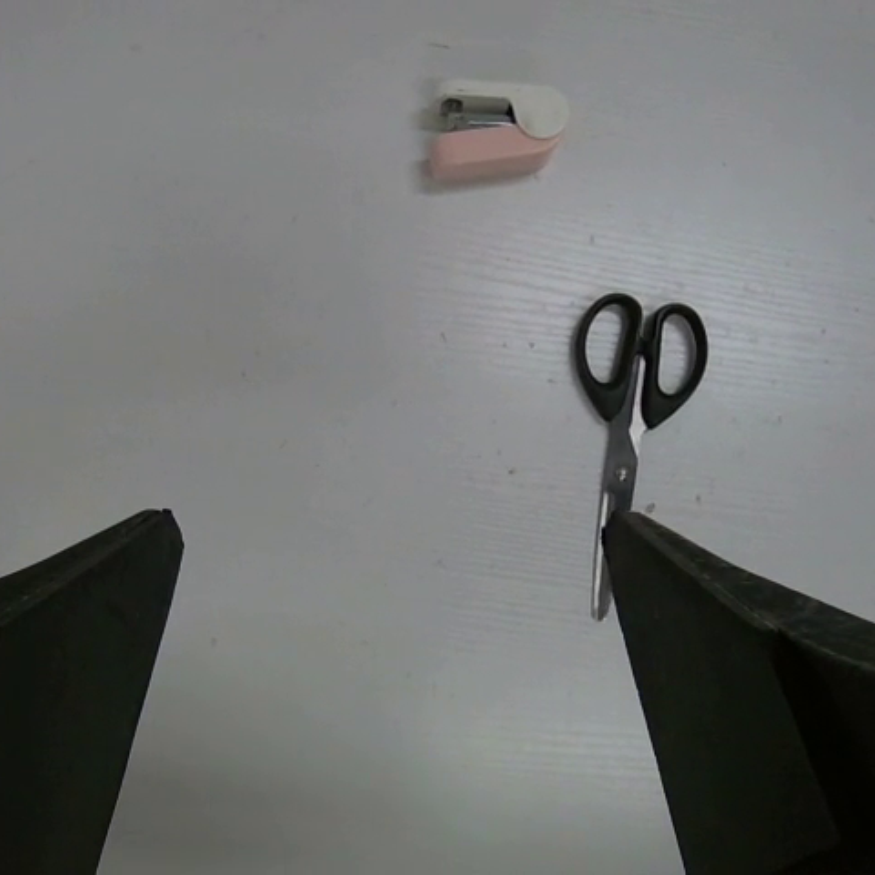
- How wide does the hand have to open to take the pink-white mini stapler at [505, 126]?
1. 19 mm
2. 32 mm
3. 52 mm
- 3.
